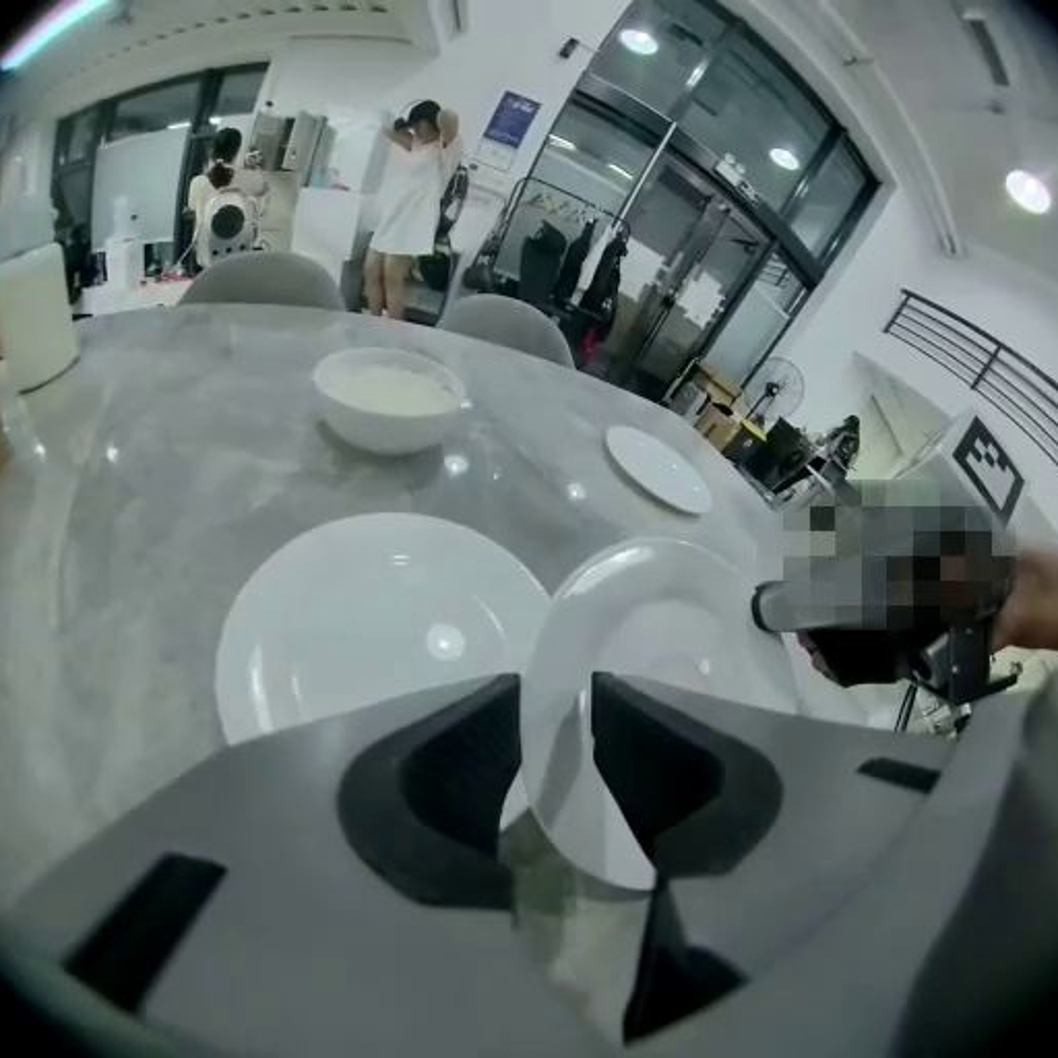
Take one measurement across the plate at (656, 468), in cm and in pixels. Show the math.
True span ≈ 16.0 cm
Edges: (609, 429), (709, 509)
Span in the image = √((709 - 609)² + (509 - 429)²) = 128 px
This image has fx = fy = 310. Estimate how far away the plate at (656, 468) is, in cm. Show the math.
Depth = focal length · true span / span in the image = 310 · 16.0 / 128 = 38.8 cm
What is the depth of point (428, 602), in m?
0.144
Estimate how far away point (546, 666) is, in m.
0.111
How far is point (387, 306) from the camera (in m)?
1.855
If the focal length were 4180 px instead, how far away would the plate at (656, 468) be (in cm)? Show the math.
Depth = focal length · true span / span in the image = 4180 · 16.0 / 128 = 522.5 cm
